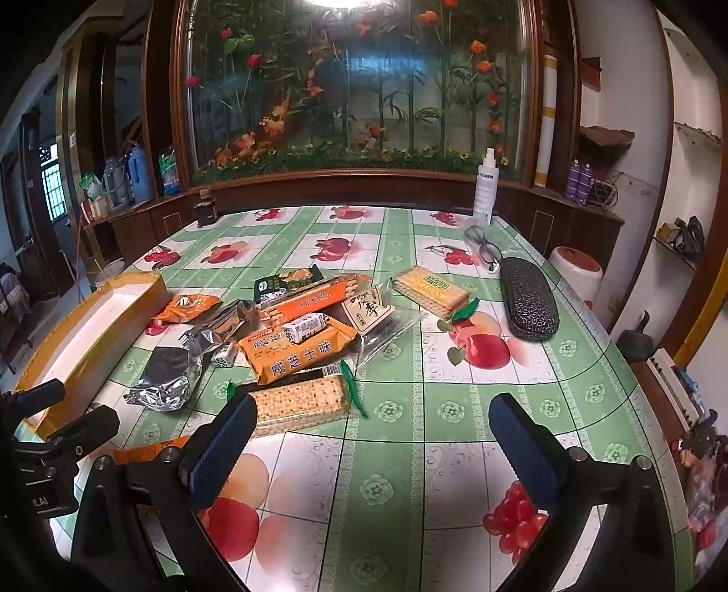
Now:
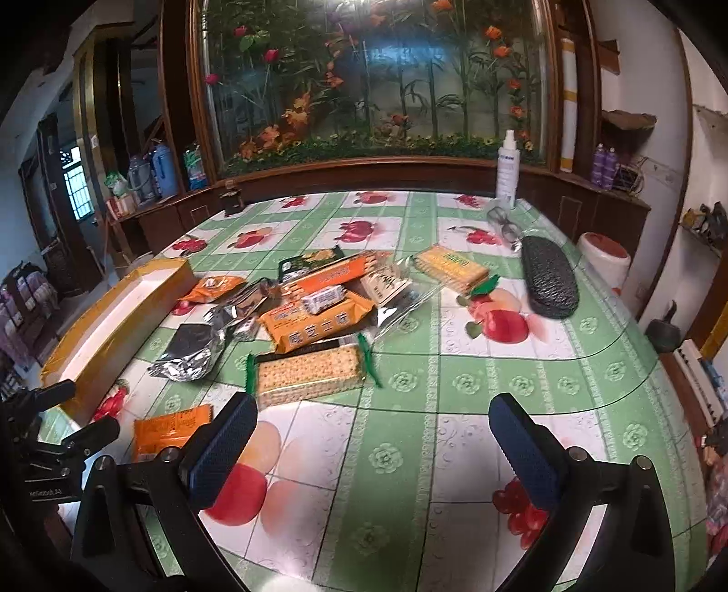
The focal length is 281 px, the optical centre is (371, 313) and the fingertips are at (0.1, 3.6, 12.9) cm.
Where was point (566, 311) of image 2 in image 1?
[546, 335]
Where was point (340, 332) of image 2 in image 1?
[322, 360]
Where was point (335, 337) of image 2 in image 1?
[318, 366]
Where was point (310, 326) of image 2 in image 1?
[293, 355]
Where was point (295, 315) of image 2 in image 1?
[276, 343]
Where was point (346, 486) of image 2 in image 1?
[339, 518]
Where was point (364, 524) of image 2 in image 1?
[361, 555]
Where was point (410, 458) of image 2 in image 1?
[401, 488]
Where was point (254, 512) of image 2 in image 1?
[248, 547]
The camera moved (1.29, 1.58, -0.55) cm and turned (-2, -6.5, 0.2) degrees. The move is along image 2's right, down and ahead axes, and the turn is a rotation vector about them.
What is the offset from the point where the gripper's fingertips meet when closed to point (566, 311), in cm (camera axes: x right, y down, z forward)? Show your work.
In image 1: (546, 335)
Lens distortion: too large to triangulate
Depth ≈ 24.0 cm
Right of the camera ≈ 20.2 cm
Down from the camera ≈ -0.3 cm
From the fingertips = (right, down, depth) - fingertips = (20.2, -0.3, 24.0) - (0.1, 3.6, 12.9) = (20.1, -3.9, 11.1) cm
Between the fingers? no
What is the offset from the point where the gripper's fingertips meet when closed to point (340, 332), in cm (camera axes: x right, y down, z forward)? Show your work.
In image 1: (322, 360)
Lens distortion: small
Without the rotation = (322, 360) rotated by (2, 6.5, -0.2) degrees = (355, 350)
Parallax in y = 350 - 332 = 18 px
Pixels from centre = 350 - 313 = 37 px
Depth = (focal length × move down - pixels from centre × move ahead) / parallax = (281 × 1.58 - 37 × (-0.55)) / 18 = (443.98 - (-20.35)) / 18 = 464.33 / 18 = 25.8 cm
Right of the camera = (x - centre x) × depth / focal length = (340 - 371) × 25.8 / 281 = -2.8 cm
Down from the camera = (y - centre y) × depth / focal length = (332 - 313) × 25.8 / 281 = 1.7 cm
From the fingertips = (right, down, depth) - fingertips = (-2.8, 1.7, 25.8) - (0.1, 3.6, 12.9) = (-2.9, -1.9, 12.9) cm
Between the fingers? no
